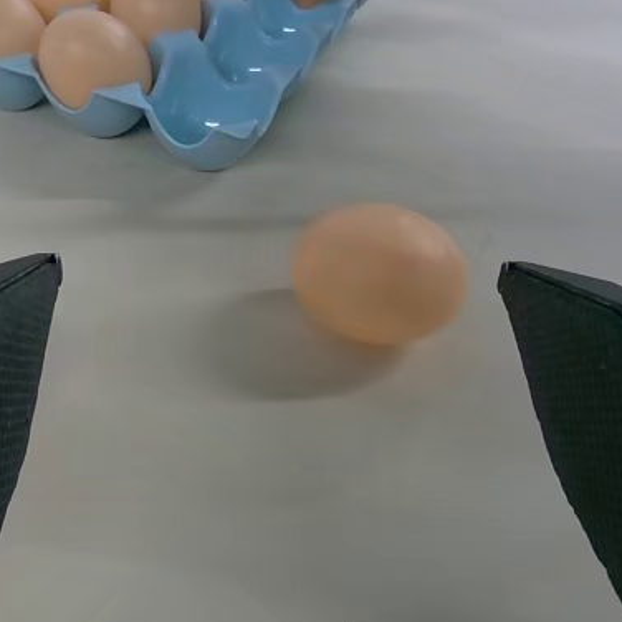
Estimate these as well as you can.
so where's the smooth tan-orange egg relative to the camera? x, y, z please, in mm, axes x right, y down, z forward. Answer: [-50, -65, 227]
